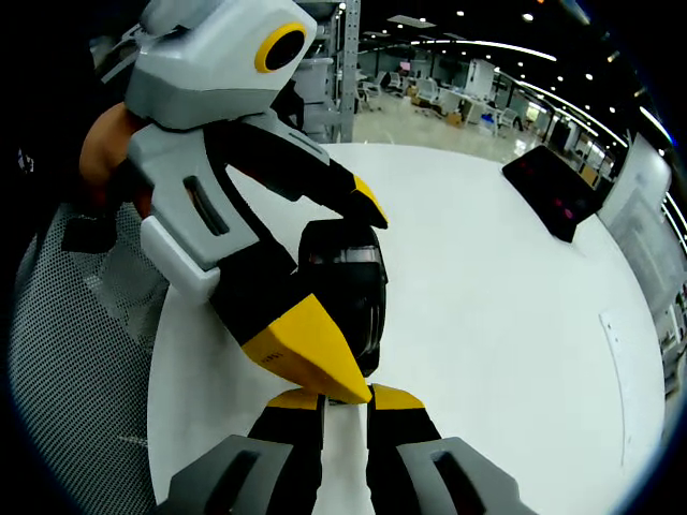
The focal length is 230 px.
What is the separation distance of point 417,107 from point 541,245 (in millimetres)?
4484

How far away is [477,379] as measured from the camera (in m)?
0.153

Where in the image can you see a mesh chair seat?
(86, 321)

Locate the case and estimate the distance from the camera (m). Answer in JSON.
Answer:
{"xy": [345, 274], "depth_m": 0.110}

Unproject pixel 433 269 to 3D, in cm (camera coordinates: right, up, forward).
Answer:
(8.8, 0.2, 22.0)

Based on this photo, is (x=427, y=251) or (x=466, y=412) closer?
(x=466, y=412)

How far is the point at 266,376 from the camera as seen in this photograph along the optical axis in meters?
0.156

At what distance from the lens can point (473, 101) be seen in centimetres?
256.6

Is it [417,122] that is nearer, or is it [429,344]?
[429,344]

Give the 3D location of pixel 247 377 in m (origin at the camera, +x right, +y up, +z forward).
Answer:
(-0.078, -0.083, 0.153)

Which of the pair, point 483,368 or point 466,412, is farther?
point 483,368

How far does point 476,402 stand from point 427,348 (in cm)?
6.6

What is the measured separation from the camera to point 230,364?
6.24 inches

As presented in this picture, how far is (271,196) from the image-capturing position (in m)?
0.301

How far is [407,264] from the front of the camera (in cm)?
22.2

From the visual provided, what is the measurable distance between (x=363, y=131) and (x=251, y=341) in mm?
2872

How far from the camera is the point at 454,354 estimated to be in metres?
0.168

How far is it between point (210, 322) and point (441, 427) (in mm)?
214

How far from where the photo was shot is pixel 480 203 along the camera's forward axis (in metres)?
0.310
